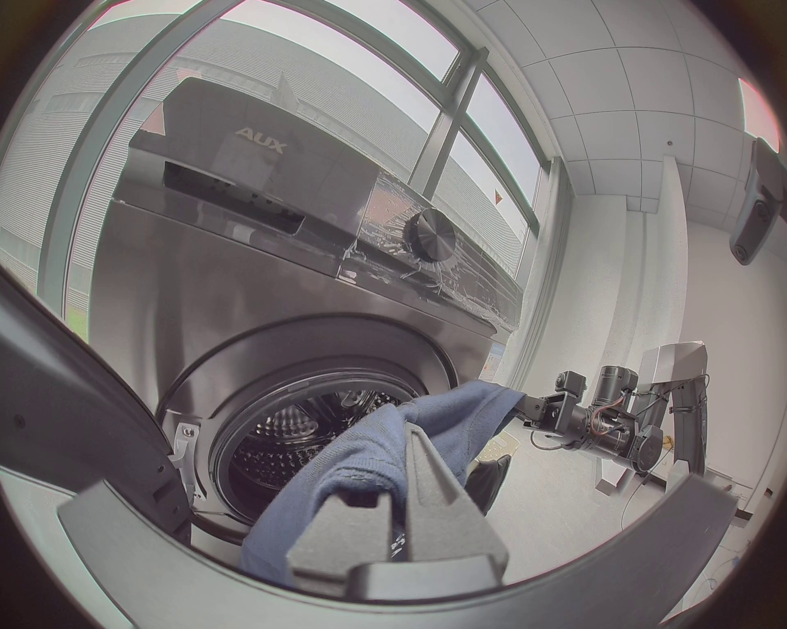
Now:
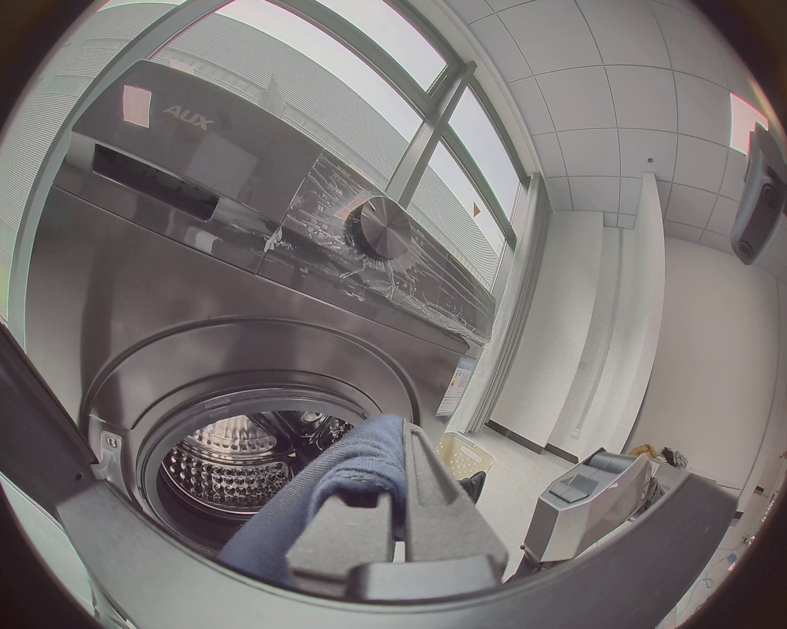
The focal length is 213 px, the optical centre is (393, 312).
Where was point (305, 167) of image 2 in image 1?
[368, 185]
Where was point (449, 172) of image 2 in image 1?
[470, 161]
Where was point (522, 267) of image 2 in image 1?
[546, 254]
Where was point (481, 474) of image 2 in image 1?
[506, 458]
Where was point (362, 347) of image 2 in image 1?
[415, 334]
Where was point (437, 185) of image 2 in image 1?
[458, 174]
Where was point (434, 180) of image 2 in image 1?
[456, 170]
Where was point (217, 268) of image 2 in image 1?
[304, 274]
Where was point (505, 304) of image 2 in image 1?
[530, 291]
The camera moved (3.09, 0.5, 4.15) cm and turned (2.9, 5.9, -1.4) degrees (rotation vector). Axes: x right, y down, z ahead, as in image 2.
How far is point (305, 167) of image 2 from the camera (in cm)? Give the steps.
In image 1: (368, 185)
Lens distortion: too large to triangulate
Depth by eye ≈ 14.0 cm
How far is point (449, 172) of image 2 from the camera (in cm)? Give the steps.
In image 1: (470, 161)
Lens distortion: too large to triangulate
Depth by eye ≈ 125.9 cm
